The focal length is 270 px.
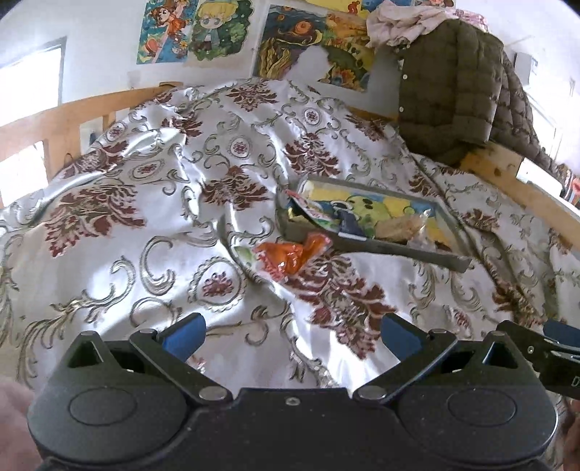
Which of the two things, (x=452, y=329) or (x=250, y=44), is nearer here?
(x=452, y=329)

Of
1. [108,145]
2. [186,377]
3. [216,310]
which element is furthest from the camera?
[108,145]

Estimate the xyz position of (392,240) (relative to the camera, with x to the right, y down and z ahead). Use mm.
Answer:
(170, -17, 445)

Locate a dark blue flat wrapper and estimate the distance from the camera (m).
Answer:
[348, 223], 0.459 m

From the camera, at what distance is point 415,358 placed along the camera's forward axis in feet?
0.24

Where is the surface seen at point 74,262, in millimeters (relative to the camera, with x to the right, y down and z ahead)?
(-211, 13, 199)

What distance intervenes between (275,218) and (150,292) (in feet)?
0.88

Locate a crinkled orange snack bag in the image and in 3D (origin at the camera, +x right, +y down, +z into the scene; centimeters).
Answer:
(294, 254), at (0.1, 0.7, 37.1)

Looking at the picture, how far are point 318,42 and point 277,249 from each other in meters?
1.09

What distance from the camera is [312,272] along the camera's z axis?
374 millimetres

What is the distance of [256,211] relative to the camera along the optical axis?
1.501 ft

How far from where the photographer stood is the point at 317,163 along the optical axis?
682mm

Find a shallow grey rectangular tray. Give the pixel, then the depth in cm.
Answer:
(399,249), 42.8 cm

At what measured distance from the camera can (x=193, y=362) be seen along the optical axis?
203 millimetres

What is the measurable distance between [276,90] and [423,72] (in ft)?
1.82

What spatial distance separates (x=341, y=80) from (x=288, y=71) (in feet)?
0.81

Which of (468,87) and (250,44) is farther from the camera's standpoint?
(250,44)

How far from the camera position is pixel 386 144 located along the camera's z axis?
0.80 metres

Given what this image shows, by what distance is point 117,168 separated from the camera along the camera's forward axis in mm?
409

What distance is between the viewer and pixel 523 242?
43.8 cm

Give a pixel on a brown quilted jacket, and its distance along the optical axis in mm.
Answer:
(445, 91), 724 mm
